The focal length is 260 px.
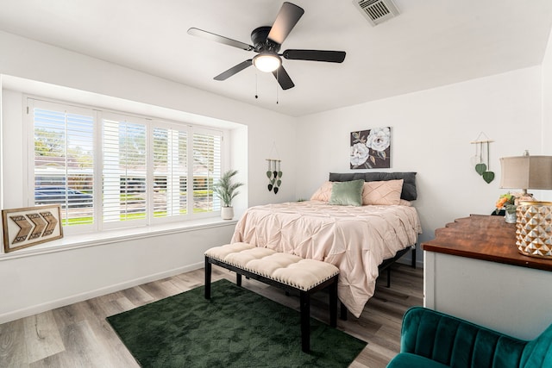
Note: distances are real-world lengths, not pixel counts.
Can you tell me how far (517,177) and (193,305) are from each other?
8.71ft

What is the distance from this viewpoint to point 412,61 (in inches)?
109

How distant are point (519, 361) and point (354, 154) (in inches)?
142

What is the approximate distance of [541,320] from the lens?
103 centimetres

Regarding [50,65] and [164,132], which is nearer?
[50,65]

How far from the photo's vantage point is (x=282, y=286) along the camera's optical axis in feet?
6.54

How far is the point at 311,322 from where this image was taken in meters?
2.20

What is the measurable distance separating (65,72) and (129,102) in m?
0.62

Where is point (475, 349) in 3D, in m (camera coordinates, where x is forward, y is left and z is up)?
(1.03, -0.80, -0.66)

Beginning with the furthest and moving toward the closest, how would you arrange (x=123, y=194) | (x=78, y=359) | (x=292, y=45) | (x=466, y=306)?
(x=123, y=194) > (x=292, y=45) > (x=78, y=359) > (x=466, y=306)

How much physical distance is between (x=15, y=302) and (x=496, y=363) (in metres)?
3.40

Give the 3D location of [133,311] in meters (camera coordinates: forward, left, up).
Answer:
(2.39, 1.32, -1.18)

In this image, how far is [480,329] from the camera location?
106 centimetres

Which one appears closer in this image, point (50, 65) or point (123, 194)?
point (50, 65)

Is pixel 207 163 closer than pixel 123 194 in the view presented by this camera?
No

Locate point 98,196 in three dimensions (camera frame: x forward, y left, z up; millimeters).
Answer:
(3135, 2154, -147)

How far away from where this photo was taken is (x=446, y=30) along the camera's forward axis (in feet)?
7.20

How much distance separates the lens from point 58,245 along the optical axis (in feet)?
8.20

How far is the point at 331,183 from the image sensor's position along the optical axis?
427 centimetres

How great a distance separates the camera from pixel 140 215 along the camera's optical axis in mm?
3533

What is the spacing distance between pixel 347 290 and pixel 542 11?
8.60 ft

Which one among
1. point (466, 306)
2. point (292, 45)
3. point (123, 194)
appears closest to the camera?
point (466, 306)

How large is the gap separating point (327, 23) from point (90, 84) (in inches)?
95.5
